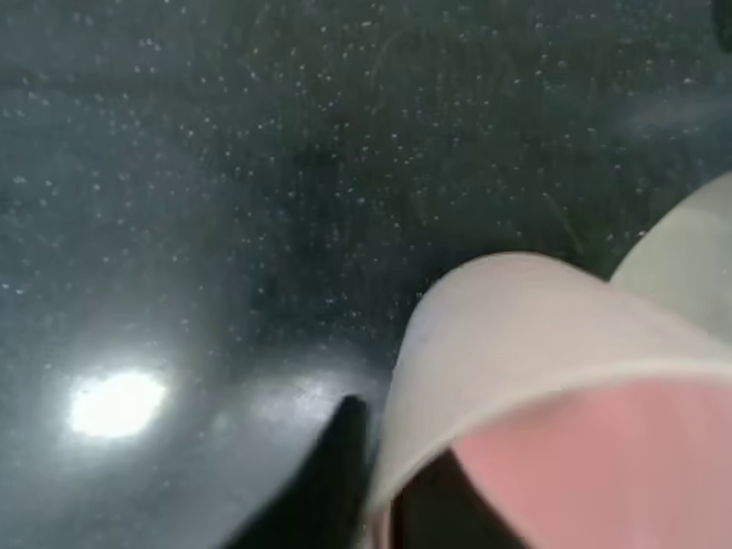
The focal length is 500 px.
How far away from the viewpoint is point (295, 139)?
0.455 ft

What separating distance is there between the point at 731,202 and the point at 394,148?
0.12 metres

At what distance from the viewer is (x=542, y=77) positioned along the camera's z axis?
15.0cm

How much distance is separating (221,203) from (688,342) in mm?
153

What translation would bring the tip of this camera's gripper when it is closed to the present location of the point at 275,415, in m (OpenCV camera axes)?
(-0.026, 0.007, 0.054)

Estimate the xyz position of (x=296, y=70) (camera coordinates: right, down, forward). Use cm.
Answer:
(-1.9, -5.6, 13.6)

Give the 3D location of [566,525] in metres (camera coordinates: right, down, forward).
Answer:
(0.049, 0.062, 0.121)

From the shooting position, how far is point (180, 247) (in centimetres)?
13.7

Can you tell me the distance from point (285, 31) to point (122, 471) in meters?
0.14

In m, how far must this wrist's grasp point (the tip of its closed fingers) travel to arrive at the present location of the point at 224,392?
0.06

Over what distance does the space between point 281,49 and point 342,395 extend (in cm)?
10.2

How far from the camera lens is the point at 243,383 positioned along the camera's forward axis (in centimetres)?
14.7

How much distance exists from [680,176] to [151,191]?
166 mm

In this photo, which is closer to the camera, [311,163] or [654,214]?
[311,163]

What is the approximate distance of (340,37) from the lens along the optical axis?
136mm

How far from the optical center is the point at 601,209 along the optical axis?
161 mm

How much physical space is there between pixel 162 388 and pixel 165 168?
63mm

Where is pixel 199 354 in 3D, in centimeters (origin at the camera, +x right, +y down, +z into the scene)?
(-4.9, 2.3, 14.3)

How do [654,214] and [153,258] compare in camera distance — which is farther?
[654,214]

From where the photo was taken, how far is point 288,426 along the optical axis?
152 millimetres

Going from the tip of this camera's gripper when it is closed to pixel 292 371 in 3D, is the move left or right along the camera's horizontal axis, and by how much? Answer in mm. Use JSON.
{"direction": "left", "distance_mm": 21}

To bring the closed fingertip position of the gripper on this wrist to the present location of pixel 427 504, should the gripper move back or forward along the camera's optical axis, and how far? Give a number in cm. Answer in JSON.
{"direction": "back", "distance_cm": 3.3}

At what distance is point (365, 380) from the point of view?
0.507 feet

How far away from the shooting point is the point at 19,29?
12.1 cm
